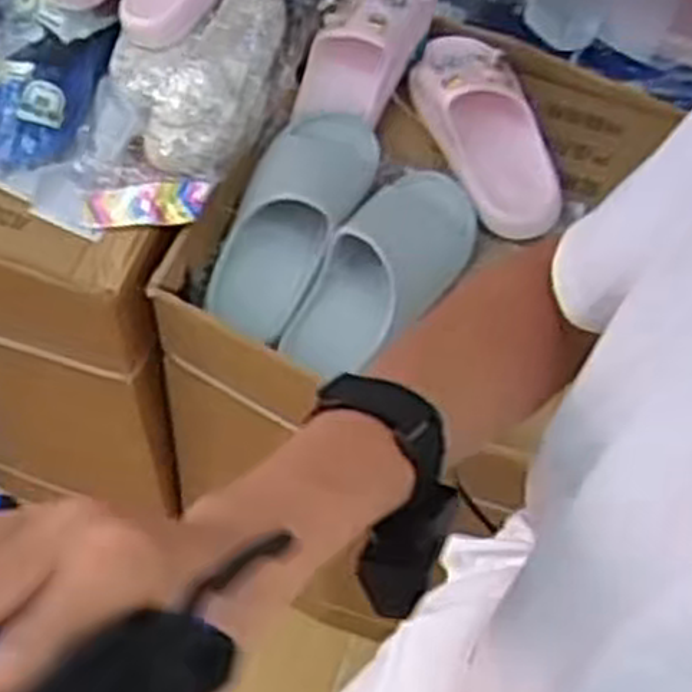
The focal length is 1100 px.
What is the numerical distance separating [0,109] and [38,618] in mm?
837

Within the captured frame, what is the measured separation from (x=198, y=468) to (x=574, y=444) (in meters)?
0.757

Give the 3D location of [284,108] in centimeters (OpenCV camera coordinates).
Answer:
(-6.1, -23.7, 109.5)

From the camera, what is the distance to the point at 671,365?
41.4cm

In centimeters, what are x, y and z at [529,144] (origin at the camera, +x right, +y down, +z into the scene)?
(17.8, -19.7, 108.9)

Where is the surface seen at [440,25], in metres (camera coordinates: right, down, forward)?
(0.098, -0.338, 1.165)

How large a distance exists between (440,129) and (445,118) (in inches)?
0.93

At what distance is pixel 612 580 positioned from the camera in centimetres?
41.4

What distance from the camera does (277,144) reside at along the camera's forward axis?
107.6 centimetres

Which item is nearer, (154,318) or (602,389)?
(602,389)

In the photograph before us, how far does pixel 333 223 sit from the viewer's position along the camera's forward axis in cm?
102.6

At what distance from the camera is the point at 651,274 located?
450mm

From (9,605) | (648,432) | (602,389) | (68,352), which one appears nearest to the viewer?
(9,605)

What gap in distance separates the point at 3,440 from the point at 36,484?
10.2 cm

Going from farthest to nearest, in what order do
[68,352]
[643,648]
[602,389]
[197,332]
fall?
[68,352] > [197,332] > [602,389] > [643,648]

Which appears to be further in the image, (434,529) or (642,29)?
(642,29)

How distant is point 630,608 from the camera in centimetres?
39.3

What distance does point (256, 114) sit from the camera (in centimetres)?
106.6

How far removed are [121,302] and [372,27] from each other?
37.6 cm

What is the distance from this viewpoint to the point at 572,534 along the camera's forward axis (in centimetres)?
47.1

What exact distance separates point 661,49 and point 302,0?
0.375 meters

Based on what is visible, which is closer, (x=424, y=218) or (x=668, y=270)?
(x=668, y=270)

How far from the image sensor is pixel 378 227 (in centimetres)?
104.5
